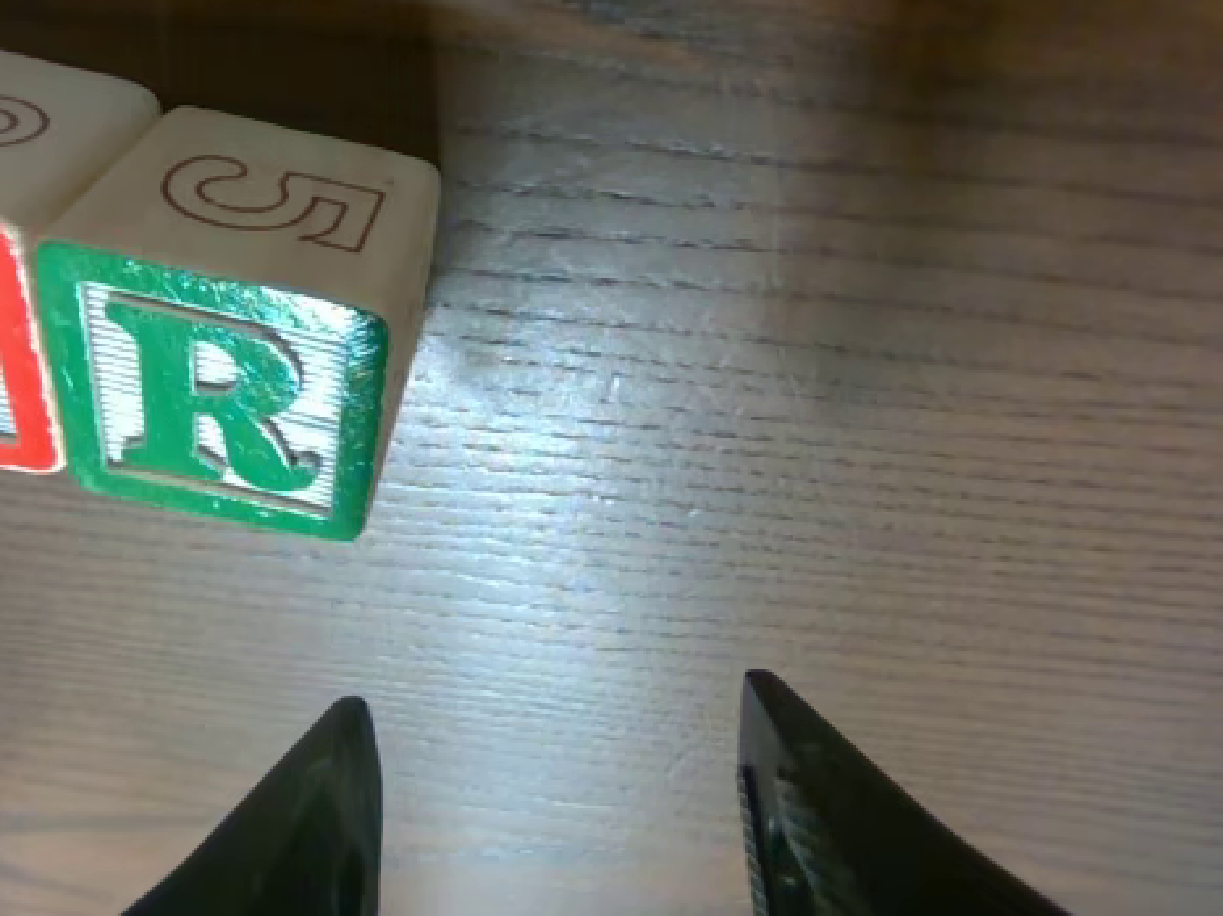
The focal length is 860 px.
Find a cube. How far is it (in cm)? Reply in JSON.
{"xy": [234, 261], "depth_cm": 7.0}
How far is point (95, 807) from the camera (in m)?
0.206
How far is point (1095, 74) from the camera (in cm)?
8.2
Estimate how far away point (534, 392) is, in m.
0.113
